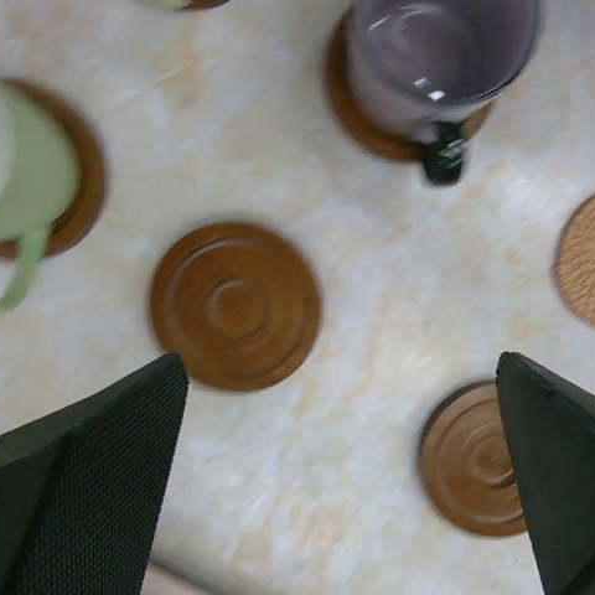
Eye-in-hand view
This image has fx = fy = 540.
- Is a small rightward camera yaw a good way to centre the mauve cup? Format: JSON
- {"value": "yes"}
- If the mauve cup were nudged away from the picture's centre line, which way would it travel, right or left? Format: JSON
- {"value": "right"}
